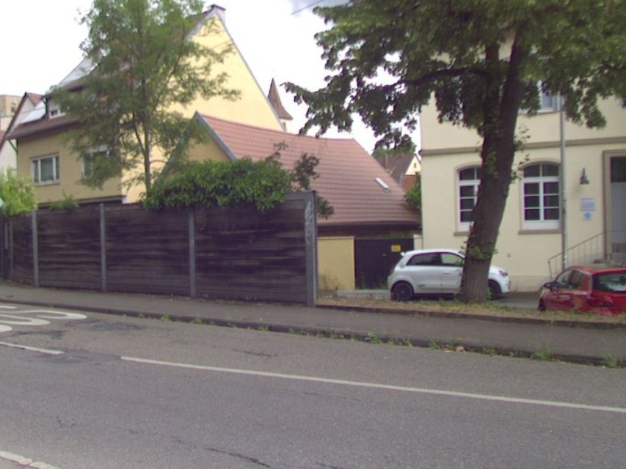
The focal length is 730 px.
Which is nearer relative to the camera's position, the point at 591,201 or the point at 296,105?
the point at 296,105

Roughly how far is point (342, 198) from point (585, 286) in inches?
719

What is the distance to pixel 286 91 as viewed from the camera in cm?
1564

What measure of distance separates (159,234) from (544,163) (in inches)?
570

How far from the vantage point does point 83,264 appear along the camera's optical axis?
57.3 ft

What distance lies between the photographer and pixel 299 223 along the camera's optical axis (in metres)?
13.6

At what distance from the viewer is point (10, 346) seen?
1059cm

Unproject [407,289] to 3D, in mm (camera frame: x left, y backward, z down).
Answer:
(-2832, -23621, 1676)

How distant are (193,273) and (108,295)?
8.83 ft

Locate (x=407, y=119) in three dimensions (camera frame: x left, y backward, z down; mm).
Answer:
(-2022, -16922, -2487)

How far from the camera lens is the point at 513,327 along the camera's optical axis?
10938mm

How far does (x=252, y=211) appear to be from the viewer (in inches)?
558

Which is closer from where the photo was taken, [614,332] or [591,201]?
[614,332]

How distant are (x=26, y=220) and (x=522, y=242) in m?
15.7

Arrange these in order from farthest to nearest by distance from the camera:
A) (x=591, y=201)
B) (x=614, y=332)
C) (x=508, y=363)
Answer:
(x=591, y=201)
(x=614, y=332)
(x=508, y=363)

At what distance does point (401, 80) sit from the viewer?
17106 millimetres

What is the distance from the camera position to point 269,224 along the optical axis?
13999mm

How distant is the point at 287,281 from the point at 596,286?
572 centimetres

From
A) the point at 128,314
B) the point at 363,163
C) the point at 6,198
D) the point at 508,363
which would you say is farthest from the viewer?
the point at 363,163

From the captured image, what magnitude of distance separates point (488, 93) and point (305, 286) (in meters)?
5.05

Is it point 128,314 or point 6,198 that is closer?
point 128,314

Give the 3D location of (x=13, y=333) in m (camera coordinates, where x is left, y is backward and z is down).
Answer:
(5.06, -11.77, 1.63)

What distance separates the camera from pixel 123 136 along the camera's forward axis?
17855 millimetres
